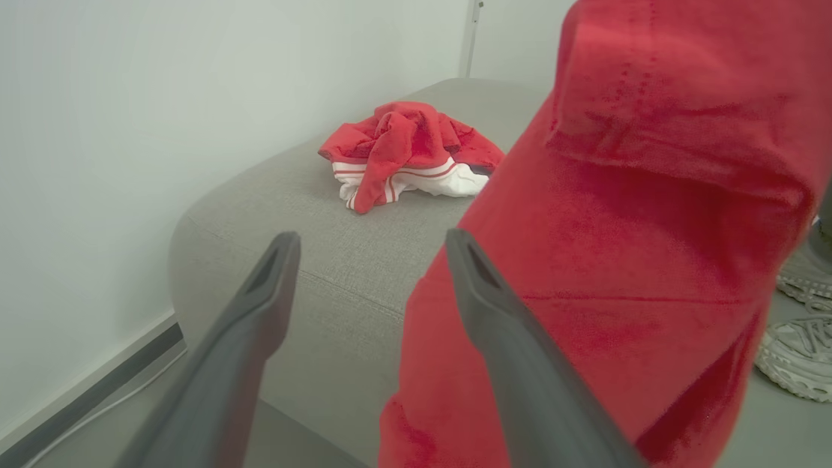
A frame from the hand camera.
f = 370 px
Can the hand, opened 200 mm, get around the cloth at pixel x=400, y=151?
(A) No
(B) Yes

B

